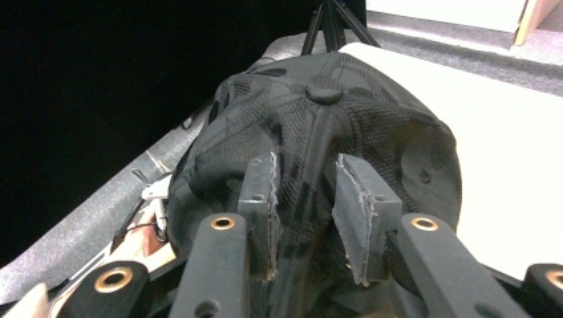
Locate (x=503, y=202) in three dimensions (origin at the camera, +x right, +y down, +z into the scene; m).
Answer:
(0.246, 0.047, 0.315)

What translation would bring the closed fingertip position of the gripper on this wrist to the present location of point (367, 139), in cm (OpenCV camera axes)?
(2.9, -1.7, 1.4)

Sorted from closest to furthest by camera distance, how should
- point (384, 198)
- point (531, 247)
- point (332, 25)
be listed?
point (384, 198) < point (531, 247) < point (332, 25)

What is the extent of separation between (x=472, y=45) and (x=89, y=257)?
1.977m

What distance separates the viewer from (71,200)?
126.9 cm

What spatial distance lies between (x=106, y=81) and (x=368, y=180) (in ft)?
4.256

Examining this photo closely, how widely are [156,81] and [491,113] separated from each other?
124.2cm

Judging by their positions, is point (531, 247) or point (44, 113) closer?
point (531, 247)

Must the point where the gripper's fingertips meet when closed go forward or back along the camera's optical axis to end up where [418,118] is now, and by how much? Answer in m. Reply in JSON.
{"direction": "forward", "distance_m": 0.031}

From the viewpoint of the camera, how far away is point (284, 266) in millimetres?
114

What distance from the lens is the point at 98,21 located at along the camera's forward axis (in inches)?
40.00

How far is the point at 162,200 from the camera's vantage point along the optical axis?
311 mm

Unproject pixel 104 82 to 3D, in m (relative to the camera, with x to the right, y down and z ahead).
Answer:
(-0.691, -0.303, 1.124)

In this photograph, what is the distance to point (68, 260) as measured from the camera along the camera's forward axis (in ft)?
4.248

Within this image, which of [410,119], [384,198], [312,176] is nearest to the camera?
[384,198]

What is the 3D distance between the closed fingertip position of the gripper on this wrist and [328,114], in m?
0.031

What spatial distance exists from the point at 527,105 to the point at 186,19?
1230 mm

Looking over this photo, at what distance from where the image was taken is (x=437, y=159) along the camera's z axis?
0.511 ft

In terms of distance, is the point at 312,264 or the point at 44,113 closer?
the point at 312,264

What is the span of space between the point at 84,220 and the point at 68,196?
0.217 metres

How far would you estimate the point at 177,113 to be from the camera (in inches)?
56.11

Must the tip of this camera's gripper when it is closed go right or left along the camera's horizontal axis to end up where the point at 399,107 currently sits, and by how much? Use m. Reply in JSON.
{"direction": "right", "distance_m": 0.048}

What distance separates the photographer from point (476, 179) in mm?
339

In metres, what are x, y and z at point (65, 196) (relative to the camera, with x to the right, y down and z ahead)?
(-0.933, 0.161, 1.244)

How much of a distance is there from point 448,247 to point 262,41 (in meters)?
1.620

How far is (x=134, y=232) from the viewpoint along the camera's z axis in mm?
327
